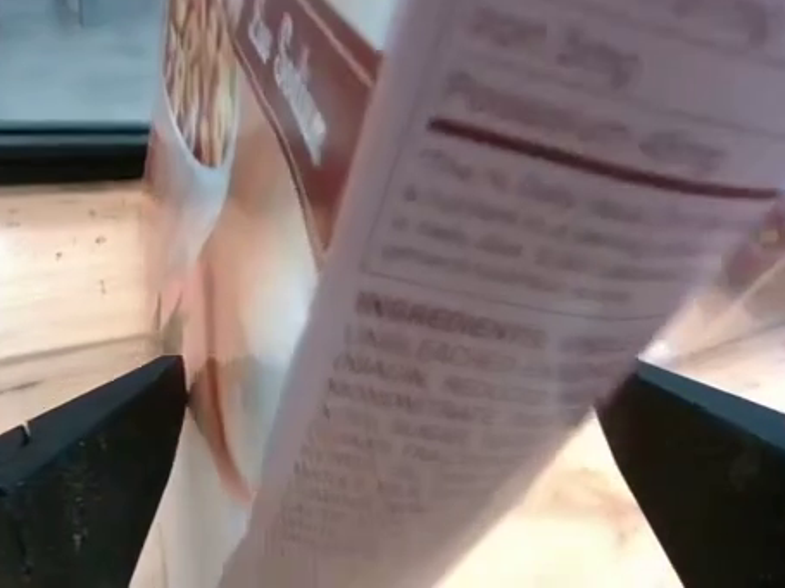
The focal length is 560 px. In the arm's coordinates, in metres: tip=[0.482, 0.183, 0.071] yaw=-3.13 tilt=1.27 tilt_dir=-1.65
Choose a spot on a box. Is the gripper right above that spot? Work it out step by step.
Box: pixel (473, 278)
Spot straight below the gripper: (301, 554)
Offset right in the image ≈ -0.009 m (measured parallel to the ground, though from here the point appears right of the landing spot)
Offset up in the image ≈ -0.027 m (measured parallel to the ground, though from here the point appears above the landing spot)
Image right, in the arm's axes = (cos(yaw), sin(yaw)) = (cos(-3.13), sin(-3.13)) = (-1.000, -0.012)
Image up, in the arm's axes = (-sin(yaw), cos(yaw)) = (0.012, -1.000)
Move = offset right × image right + offset up × image up = -0.009 × (-1.000, -0.012) + (-0.027) × (0.012, -1.000) = (0.009, 0.027) m
New position = tip + move = (0.482, 0.183) + (0.009, 0.027) = (0.491, 0.210) m
Distance to move = √(0.009² + 0.027²) = 0.028 m
Lined up (within 0.02 m)? 0.028 ≥ 0.02, so no
